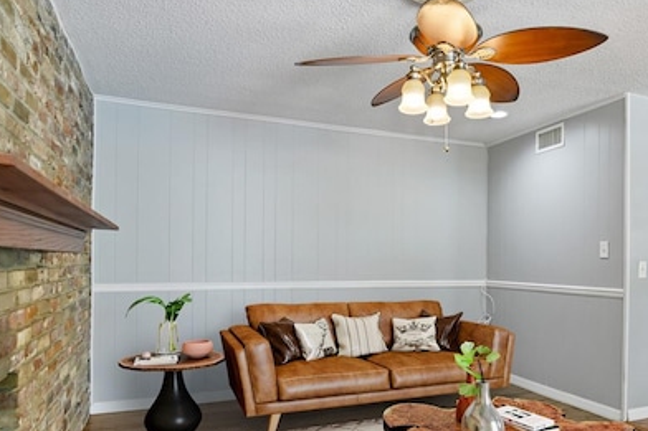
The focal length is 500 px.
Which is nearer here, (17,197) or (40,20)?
(17,197)

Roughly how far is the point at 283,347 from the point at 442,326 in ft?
4.41

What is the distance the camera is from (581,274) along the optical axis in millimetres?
3845

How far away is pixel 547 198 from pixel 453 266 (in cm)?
121

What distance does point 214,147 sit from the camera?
4497mm

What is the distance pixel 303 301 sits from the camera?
4.60 m

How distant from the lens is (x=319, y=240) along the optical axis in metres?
4.67

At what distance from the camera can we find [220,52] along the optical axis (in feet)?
10.7

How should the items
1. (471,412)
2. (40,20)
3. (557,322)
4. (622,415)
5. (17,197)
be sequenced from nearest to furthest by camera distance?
(17,197)
(471,412)
(40,20)
(622,415)
(557,322)

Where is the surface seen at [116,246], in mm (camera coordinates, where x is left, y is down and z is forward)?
(1610, 271, 4247)

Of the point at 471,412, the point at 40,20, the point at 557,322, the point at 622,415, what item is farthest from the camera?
the point at 557,322

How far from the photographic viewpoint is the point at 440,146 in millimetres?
5093

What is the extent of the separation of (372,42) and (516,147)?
8.15 ft

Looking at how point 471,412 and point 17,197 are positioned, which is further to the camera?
point 471,412

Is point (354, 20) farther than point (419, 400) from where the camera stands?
No

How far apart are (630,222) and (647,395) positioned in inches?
52.4

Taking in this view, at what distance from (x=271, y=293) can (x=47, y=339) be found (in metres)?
2.17

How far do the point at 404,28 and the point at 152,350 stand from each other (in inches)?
122

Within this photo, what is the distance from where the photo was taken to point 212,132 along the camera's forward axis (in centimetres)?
450

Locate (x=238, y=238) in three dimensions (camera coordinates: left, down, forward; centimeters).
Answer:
(71, 22, 449)

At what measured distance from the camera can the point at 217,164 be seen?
4492 millimetres

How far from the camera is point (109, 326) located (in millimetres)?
4155

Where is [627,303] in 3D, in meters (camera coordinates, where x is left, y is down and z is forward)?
(-2.25, 0.64, 3.38)
